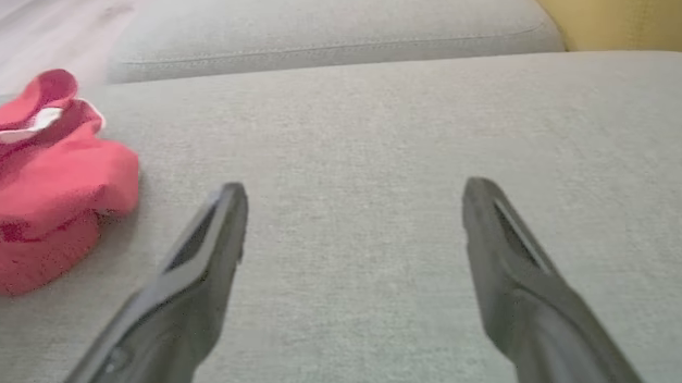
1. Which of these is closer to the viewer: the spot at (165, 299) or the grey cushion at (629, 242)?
spot at (165, 299)
